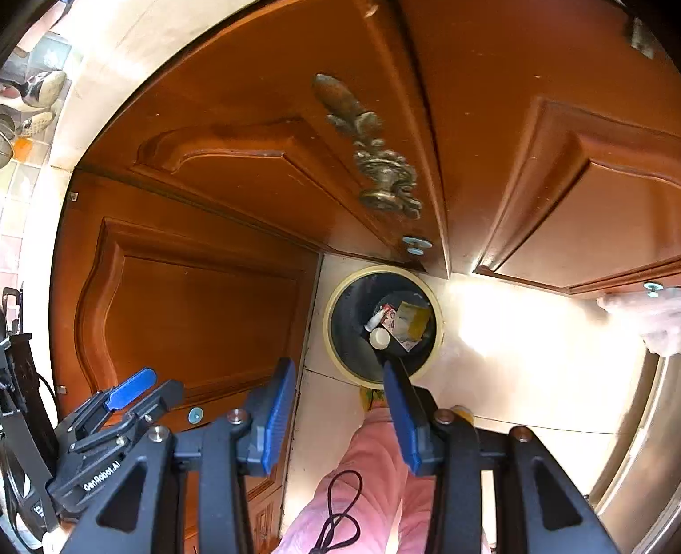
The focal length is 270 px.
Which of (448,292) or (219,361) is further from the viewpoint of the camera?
(448,292)

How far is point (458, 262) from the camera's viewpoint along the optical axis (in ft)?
1.546

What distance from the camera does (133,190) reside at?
0.885 ft

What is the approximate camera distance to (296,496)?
0.750 m

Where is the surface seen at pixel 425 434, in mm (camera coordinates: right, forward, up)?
(26, 69, -47)

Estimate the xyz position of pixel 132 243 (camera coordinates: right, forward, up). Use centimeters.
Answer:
(-27.8, 28.6, 4.9)

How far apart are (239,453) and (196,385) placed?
0.446 metres

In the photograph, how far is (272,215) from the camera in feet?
1.283

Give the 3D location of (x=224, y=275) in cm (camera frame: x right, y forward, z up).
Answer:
(-21.1, 46.4, 0.4)

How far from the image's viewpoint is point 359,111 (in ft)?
0.324

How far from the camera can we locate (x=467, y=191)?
179 mm

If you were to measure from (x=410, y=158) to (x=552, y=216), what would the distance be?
14.9 cm

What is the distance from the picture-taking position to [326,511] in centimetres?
30.6

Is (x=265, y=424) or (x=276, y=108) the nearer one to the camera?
(x=265, y=424)

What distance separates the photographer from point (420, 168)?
13.6cm

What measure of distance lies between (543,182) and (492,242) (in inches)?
7.04

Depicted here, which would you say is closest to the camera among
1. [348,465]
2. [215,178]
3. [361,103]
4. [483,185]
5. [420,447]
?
[420,447]

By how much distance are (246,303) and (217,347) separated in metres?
0.110

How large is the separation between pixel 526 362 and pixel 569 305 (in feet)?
0.625

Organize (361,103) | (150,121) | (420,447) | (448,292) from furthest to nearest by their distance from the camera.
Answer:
1. (448,292)
2. (150,121)
3. (361,103)
4. (420,447)

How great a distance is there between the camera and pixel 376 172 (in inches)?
5.78

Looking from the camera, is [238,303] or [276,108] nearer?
[276,108]

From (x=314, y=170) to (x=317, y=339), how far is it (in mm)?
649
